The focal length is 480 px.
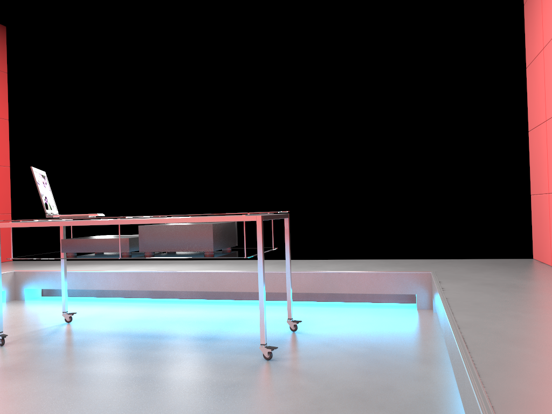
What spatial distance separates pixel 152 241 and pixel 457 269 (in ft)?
6.79

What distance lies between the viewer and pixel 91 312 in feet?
11.4

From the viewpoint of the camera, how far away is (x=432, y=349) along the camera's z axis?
7.57 ft

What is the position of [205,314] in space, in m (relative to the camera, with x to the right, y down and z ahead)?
(-0.49, 0.74, 3.27)

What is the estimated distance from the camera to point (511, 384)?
1.17 metres

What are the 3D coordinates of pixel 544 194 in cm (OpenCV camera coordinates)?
(190, -9, 339)

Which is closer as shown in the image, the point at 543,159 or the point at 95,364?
the point at 95,364

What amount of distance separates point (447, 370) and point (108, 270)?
2.84 meters

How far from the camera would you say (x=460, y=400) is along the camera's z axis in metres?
1.70

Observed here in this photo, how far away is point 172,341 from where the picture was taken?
261 cm

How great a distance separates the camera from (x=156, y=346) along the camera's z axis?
251 cm

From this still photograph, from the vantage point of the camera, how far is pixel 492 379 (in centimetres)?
121

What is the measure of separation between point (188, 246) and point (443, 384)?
1.36m

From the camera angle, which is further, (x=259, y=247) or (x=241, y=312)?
(x=241, y=312)

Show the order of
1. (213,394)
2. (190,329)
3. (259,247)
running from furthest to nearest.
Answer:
(190,329) > (259,247) > (213,394)

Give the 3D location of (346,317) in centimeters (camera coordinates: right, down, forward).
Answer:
(45, 70, 304)

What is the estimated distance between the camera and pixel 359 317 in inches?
120

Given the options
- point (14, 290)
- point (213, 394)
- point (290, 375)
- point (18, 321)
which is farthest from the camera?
point (14, 290)

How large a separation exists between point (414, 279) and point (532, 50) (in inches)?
76.7

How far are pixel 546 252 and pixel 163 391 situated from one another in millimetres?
2833

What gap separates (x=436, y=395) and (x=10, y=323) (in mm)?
2776

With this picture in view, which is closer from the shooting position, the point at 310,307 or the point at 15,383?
the point at 15,383

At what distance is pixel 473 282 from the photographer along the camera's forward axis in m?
2.71
